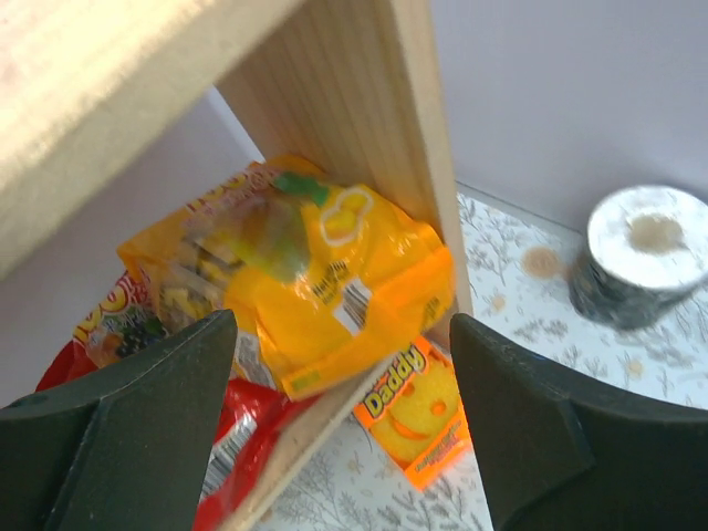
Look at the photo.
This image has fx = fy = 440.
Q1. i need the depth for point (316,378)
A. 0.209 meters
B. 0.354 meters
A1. A. 0.209 meters

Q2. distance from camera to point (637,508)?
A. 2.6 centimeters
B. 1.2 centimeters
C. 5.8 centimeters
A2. C. 5.8 centimeters

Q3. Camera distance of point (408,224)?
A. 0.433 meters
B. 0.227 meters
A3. B. 0.227 meters

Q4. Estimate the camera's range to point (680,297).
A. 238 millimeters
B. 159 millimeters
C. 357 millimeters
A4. C. 357 millimeters

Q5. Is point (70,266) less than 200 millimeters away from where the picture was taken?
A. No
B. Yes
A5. A. No

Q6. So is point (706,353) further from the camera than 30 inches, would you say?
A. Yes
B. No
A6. B. No

